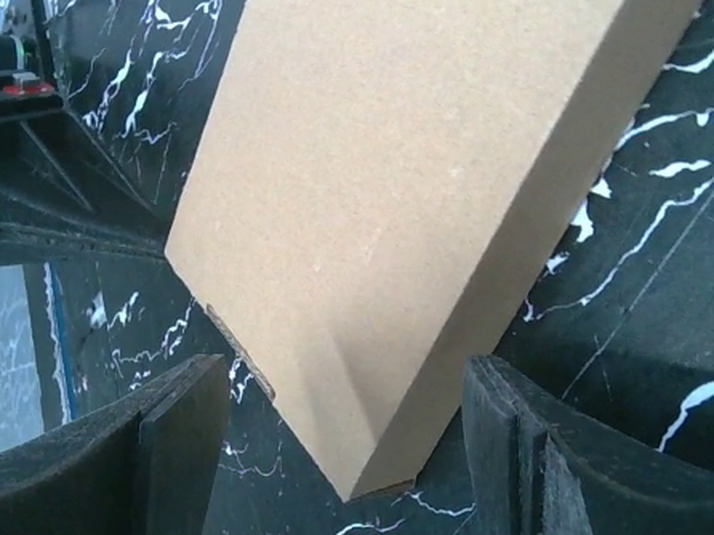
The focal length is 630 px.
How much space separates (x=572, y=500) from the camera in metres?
0.08

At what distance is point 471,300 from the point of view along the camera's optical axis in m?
0.15

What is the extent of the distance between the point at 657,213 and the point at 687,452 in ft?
0.18

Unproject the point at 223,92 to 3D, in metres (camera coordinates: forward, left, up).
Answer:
(0.223, 0.046, 0.061)

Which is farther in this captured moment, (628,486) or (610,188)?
(610,188)

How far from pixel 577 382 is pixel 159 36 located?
0.943ft

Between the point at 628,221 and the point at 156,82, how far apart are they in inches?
10.69

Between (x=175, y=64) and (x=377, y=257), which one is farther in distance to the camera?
(x=175, y=64)

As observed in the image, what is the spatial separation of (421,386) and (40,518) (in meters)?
0.10

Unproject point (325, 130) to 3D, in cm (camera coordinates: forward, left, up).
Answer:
(18.1, 0.9, 3.9)

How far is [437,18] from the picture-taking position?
6.01 inches

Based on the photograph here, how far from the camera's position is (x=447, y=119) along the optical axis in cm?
14.9

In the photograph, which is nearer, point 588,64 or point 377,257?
point 588,64

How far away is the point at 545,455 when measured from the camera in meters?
0.09

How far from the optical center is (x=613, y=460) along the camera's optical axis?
0.256 feet

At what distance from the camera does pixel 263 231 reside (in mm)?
200

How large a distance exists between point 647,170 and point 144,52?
29.3 centimetres

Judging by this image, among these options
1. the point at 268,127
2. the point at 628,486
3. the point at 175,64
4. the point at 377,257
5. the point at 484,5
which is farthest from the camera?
the point at 175,64

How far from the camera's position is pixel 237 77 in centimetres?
21.6

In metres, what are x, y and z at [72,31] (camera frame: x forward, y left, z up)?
(0.444, 0.195, 0.162)

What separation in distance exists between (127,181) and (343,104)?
0.14m

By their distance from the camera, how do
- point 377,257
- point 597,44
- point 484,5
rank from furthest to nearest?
point 377,257, point 484,5, point 597,44

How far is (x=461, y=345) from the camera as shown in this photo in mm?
156
